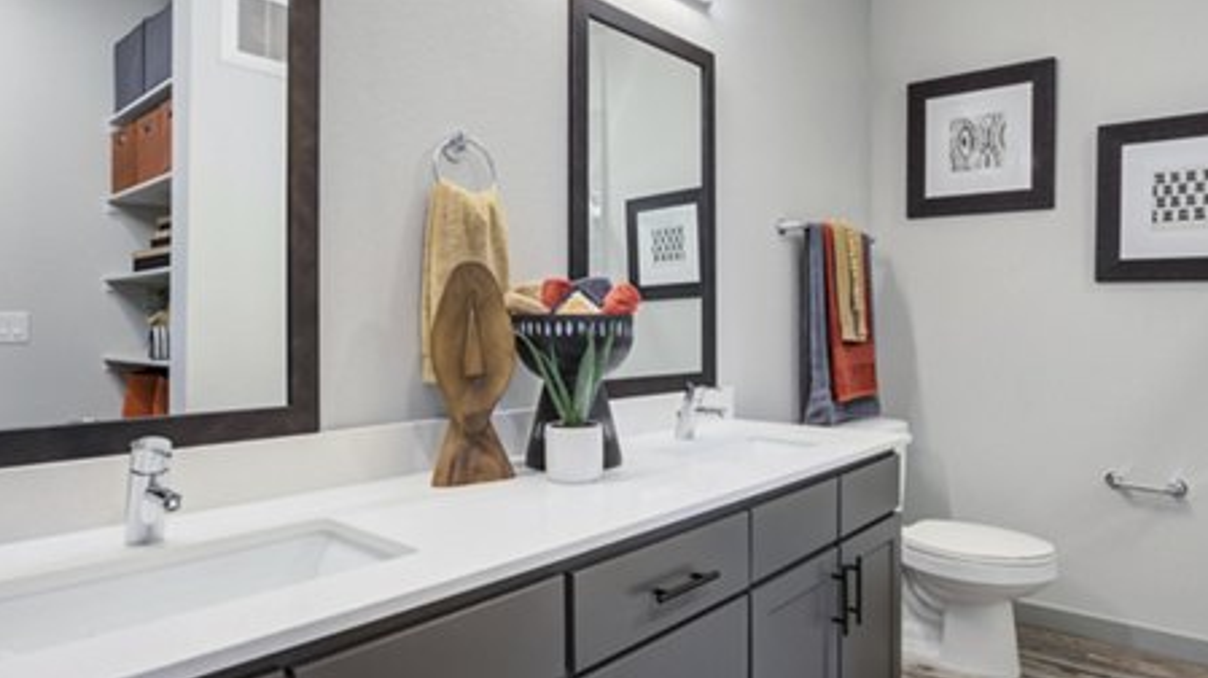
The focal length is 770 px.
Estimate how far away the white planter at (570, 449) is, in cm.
139.5
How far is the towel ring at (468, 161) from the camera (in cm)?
154.2
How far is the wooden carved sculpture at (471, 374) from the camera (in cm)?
135.2
